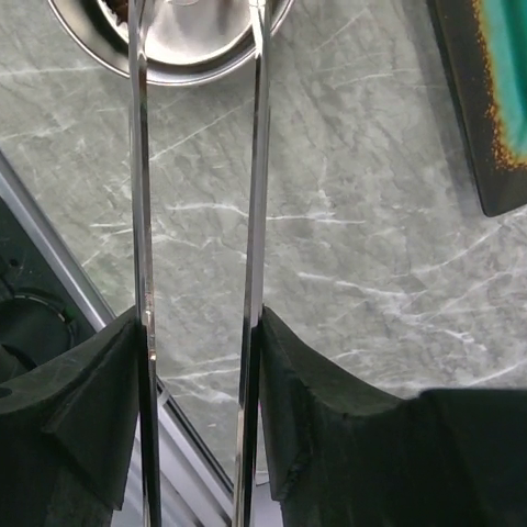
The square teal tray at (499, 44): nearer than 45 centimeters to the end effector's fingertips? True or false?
true
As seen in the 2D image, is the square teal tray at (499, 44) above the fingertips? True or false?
true
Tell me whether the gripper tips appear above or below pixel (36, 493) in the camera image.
above
